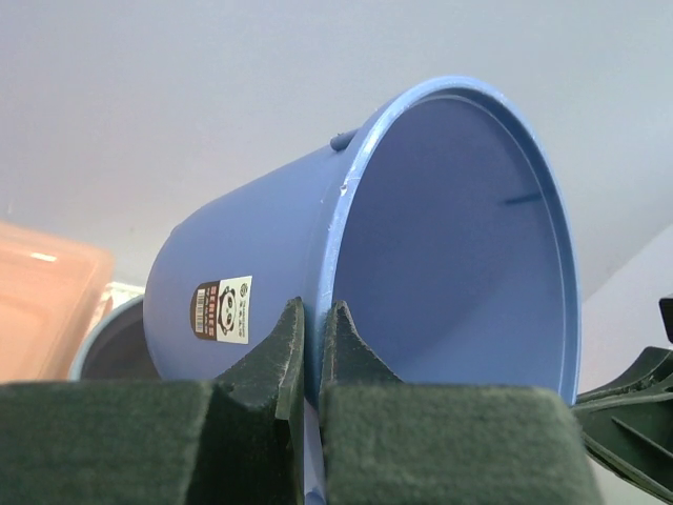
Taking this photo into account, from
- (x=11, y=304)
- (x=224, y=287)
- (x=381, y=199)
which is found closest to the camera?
(x=224, y=287)

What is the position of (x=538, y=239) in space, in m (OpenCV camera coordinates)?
(0.143, -0.013, 0.296)

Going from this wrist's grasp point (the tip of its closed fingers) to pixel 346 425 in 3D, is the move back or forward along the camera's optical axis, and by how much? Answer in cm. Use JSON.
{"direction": "back", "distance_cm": 11.7}

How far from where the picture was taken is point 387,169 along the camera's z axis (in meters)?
0.275

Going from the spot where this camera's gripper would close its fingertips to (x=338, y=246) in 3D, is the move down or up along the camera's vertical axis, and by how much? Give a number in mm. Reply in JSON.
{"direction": "up", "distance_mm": 22}

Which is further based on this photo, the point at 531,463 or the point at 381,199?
the point at 381,199

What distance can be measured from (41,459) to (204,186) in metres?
0.678

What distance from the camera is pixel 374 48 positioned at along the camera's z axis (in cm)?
57.2

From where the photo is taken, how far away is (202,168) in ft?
2.115

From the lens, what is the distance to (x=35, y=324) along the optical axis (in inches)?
16.72

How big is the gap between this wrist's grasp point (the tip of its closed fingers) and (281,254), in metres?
0.027

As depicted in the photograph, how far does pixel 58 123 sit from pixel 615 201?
983mm

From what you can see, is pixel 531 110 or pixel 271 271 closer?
pixel 271 271

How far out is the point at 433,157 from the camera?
0.884 feet

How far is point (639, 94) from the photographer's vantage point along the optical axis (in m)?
0.674

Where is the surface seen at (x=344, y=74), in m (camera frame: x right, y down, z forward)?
(0.006, -0.262, 0.587)

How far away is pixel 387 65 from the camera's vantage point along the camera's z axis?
1.926 feet

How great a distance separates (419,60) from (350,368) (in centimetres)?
60.0

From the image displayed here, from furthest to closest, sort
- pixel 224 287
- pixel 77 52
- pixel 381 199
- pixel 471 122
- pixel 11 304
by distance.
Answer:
pixel 77 52
pixel 11 304
pixel 381 199
pixel 471 122
pixel 224 287

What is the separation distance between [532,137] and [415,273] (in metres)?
0.125

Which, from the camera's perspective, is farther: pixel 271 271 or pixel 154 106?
pixel 154 106

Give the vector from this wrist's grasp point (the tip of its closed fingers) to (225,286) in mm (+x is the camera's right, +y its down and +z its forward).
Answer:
(-44, -6, 35)

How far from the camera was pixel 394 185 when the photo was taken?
287mm

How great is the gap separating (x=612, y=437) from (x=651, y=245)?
811mm

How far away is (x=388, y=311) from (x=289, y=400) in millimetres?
257

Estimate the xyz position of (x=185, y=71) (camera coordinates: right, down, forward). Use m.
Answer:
(-0.208, -0.251, 0.550)

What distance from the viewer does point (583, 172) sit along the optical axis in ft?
2.488
